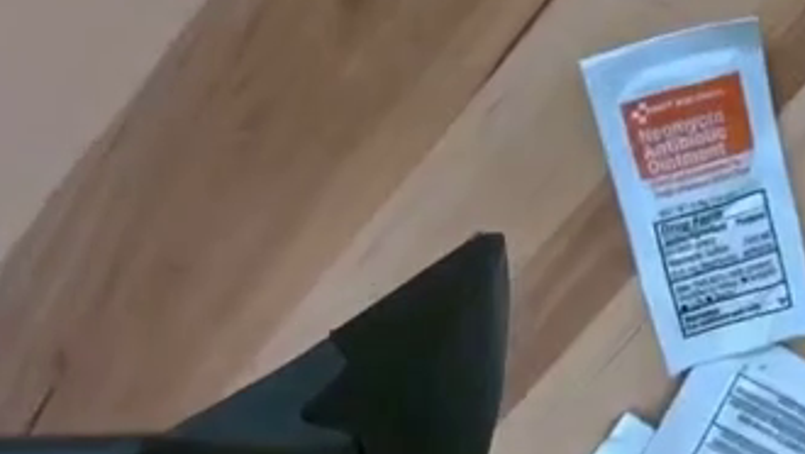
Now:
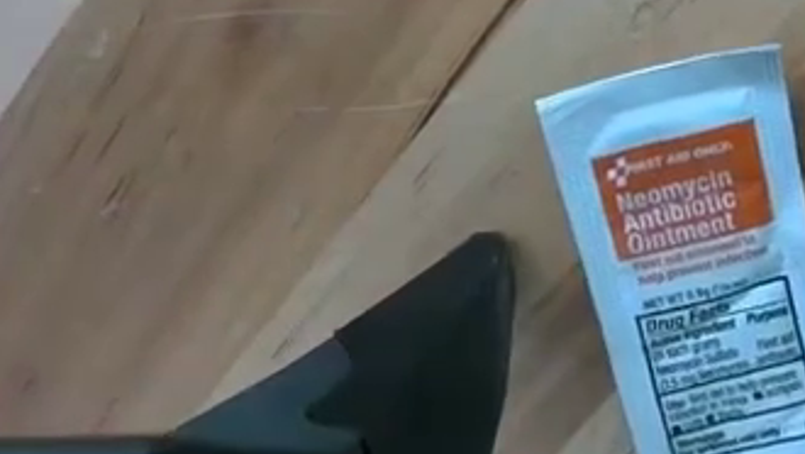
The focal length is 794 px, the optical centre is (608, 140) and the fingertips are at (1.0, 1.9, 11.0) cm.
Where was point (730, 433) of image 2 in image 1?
[724, 309]
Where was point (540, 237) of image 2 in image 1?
[580, 160]
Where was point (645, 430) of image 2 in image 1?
[660, 309]
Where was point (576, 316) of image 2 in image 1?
[616, 221]
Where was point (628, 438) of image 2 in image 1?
[646, 314]
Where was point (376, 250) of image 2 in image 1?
[453, 169]
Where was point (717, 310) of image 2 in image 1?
[714, 216]
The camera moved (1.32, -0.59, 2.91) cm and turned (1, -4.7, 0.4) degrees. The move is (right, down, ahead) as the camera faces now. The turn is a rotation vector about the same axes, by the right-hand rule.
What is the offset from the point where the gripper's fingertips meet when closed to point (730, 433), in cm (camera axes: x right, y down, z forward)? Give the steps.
Match in image 1: (724, 309)
Lens distortion: small
Without the rotation = (724, 309) rotated by (-1, 4.7, -0.4) degrees = (793, 325)
Parallax in y = 325 - 433 = -108 px
Pixels from centre = 325 - 140 = 185 px
Depth = (focal length * move down - pixels from centre * move ahead) / parallax = (794 * (-0.59) - 185 * 2.91) / (-108) = (-468.46 - 538.35) / (-108) = -1006.81 / (-108) = 9.3 cm
Right of the camera = (x - centre x) * depth / focal length = (730 - 608) * 9.3 / 794 = 1.4 cm
Down from the camera = (y - centre y) * depth / focal length = (433 - 140) * 9.3 / 794 = 3.4 cm
From the fingertips = (right, down, depth) - fingertips = (1.4, 3.4, 9.3) - (1.0, 1.9, 11.0) = (0.4, 1.5, -1.7) cm
Between the fingers? yes
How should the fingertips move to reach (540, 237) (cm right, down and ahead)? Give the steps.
Match in image 1: (580, 160)
Lens distortion: small
Without the rotation = (580, 160) rotated by (-1, 4.7, -0.4) degrees = (645, 174)
Parallax in x = 645 - 540 = 105 px
Pixels from centre = 645 - 608 = 37 px
Depth = (focal length * move right - pixels from centre * move ahead) / parallax = (794 * 1.32 - 37 * 2.91) / 105 = (1048.08 - 107.67) / 105 = 940.41 / 105 = 9.0 cm
Right of the camera = (x - centre x) * depth / focal length = (540 - 608) * 9.0 / 794 = -0.8 cm
Down from the camera = (y - centre y) * depth / focal length = (237 - 140) * 9.0 / 794 = 1.1 cm
From the fingertips = (right, down, depth) - fingertips = (-0.8, 1.1, 9.0) - (1.0, 1.9, 11.0) = (-1.8, -0.8, -2.0) cm
Between the fingers? maybe
